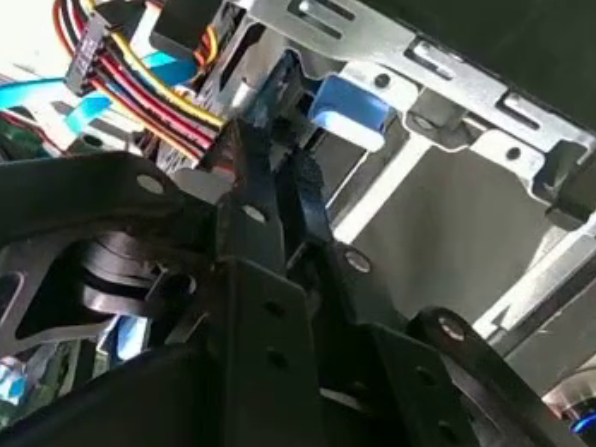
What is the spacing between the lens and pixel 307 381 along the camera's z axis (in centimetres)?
8.2

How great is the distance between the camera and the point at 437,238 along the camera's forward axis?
0.247 m

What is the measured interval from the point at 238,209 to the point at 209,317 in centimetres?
3.2

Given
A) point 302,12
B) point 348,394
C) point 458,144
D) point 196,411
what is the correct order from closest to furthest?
1. point 196,411
2. point 348,394
3. point 302,12
4. point 458,144

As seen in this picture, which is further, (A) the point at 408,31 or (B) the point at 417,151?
(B) the point at 417,151

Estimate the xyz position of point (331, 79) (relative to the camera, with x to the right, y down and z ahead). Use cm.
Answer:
(0.7, -3.0, 14.4)

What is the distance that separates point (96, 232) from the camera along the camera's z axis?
0.098 meters

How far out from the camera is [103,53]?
0.144 m

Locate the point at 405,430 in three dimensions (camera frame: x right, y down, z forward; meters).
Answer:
(0.013, 0.025, 0.086)

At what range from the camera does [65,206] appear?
9.3cm

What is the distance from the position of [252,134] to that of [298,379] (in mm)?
80

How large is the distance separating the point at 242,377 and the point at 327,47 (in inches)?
2.85

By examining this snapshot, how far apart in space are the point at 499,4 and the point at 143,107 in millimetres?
77

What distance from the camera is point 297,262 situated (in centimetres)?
13.3

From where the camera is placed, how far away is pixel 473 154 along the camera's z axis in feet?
0.798

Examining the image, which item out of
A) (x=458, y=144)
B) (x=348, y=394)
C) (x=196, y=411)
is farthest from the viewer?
(x=458, y=144)

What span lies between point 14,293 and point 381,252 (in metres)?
0.206

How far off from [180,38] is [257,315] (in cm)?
6.0

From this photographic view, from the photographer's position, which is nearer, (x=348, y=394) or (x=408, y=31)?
(x=348, y=394)

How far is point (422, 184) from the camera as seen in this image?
10.70 inches

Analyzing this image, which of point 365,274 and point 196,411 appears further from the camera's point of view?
point 365,274

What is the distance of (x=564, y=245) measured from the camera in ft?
0.532

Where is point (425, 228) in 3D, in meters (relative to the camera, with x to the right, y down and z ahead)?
(0.046, 0.002, 0.257)
